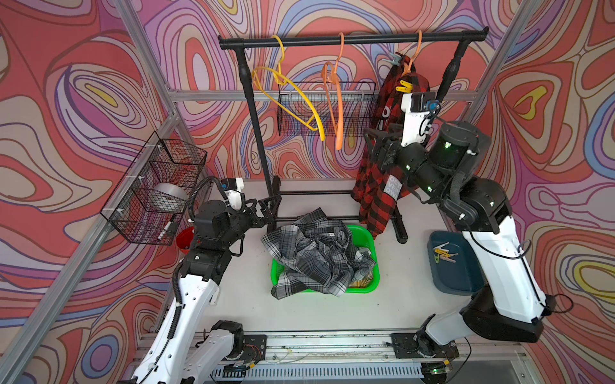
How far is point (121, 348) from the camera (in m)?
0.691
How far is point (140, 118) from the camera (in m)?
0.776
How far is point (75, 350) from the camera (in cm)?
55.4
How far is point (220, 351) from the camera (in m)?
0.581
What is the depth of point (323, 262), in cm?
75.7
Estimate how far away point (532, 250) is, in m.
0.699
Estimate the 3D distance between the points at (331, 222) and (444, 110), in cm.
67.5
